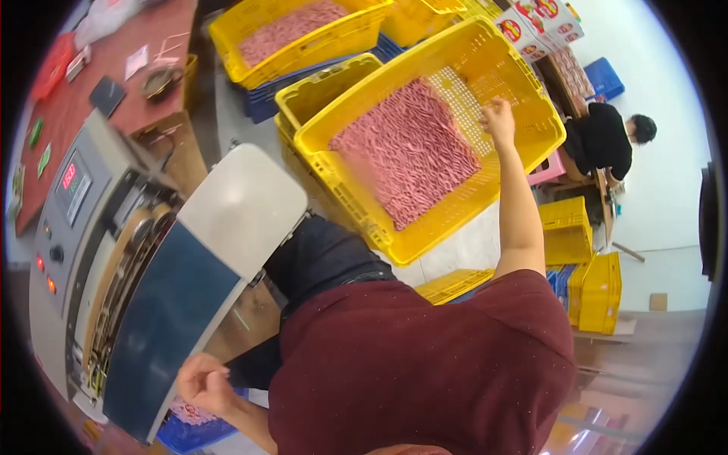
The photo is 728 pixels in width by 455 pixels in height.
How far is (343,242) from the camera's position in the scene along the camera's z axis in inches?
18.88

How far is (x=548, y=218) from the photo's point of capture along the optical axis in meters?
1.28

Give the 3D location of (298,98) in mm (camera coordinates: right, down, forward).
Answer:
(-197, -380, 624)

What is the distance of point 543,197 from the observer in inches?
80.07

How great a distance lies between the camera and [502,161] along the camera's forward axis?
370 millimetres

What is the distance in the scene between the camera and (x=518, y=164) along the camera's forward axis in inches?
13.53

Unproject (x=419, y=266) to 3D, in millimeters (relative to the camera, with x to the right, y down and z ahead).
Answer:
(294, 228, 1169)

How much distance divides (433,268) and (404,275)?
0.540 feet

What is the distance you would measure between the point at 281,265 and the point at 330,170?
22.9cm

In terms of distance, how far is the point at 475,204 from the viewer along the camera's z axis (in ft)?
1.67

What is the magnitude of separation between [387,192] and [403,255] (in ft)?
0.71

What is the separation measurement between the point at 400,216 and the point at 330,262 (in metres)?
0.34

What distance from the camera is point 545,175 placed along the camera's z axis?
1.31 metres

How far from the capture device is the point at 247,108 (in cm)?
84.8

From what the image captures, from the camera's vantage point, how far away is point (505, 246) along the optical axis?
33.5 centimetres

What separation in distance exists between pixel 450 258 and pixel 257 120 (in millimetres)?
1221

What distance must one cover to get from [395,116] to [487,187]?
342 millimetres

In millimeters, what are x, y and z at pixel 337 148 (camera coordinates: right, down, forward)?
(-79, -225, 680)
